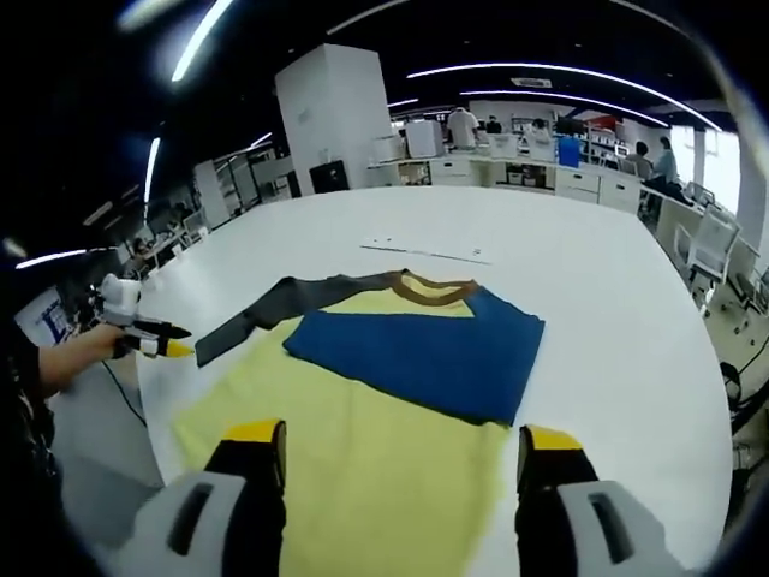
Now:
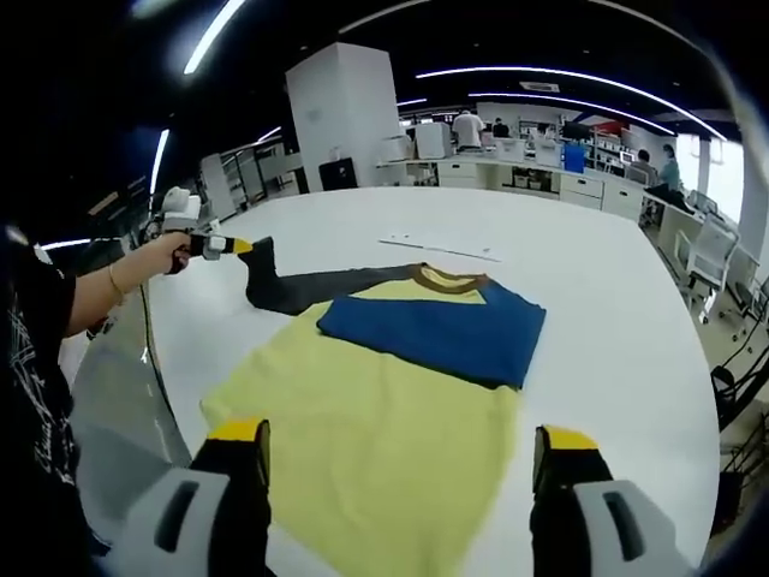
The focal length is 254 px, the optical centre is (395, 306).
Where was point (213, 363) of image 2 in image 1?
[185, 384]
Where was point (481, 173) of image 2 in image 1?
[474, 171]
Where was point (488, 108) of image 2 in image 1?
[481, 107]
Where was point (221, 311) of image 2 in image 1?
[197, 327]
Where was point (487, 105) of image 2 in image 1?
[479, 103]
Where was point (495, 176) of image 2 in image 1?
[489, 173]
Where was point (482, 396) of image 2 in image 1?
[464, 434]
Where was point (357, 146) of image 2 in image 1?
[348, 147]
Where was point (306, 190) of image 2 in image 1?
[299, 194]
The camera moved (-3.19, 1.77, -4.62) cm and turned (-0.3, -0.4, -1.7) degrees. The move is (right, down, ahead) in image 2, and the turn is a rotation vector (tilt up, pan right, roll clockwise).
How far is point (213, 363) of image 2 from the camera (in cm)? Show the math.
In image 1: (185, 384)
Lens distortion: too large to triangulate
Depth by eye ≈ 33.5 cm
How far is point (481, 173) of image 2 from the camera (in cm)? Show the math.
In image 1: (474, 171)
Lens distortion: too large to triangulate
Depth by eye ≈ 213.7 cm
